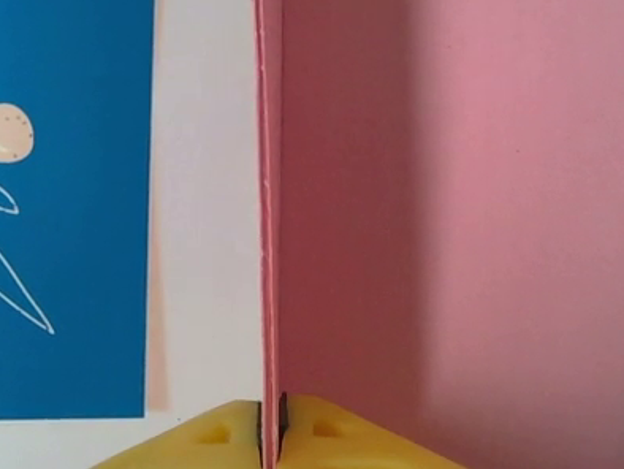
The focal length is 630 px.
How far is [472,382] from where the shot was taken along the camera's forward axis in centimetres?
12.1

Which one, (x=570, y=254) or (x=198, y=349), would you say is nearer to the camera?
(x=570, y=254)

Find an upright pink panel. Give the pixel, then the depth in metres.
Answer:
(518, 221), 0.119 metres

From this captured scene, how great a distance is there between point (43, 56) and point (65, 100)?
0.095 ft

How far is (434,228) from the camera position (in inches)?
4.73

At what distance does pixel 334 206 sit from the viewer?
4.75 inches

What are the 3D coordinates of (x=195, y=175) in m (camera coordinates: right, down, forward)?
(-0.074, -0.038, 0.392)

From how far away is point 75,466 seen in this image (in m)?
0.424

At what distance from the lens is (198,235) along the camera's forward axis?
401mm

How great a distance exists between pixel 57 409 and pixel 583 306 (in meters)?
0.382

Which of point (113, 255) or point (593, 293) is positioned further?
point (113, 255)

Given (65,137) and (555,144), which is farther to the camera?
(65,137)

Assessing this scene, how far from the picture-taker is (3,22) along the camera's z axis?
0.349 meters

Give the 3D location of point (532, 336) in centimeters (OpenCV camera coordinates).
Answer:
(4.1, 1.9, 12.0)

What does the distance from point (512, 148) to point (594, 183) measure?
16 millimetres

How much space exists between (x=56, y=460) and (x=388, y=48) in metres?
0.404

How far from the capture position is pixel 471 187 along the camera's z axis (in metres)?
0.119

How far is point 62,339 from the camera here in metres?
0.401
